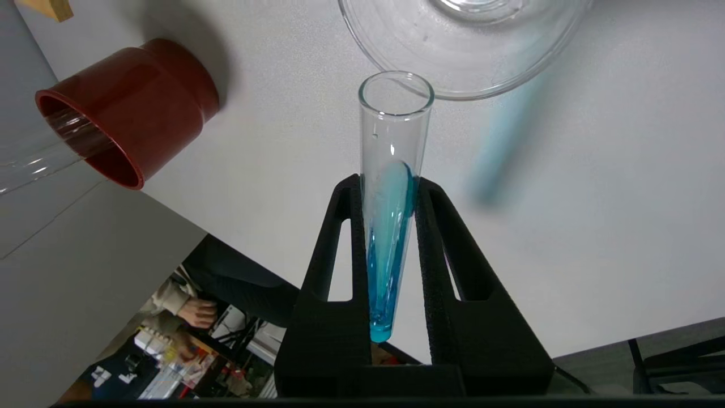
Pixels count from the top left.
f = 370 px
camera distance: the container @ column 397, row 60 less than point column 101, row 259? Return a boolean. True
camera distance: point column 550, row 171 less than point column 128, row 232? Return a boolean. True
camera distance: point column 463, row 170 less than point column 542, row 294? Return a boolean. True
10 inches: is point column 497, row 68 farther than that from the camera? Return a boolean. False
From where this photo was taken, how far away is point column 591, row 36 in inches? Somewhere near 5.9 inches.
If you measured straight from the container @ column 397, row 60 to point column 542, row 294 with a ruler, what would you get in inches? It's about 8.2 inches.
Straight-line distance, point column 591, row 36 to point column 463, row 170 in inches? Looks like 3.9 inches.
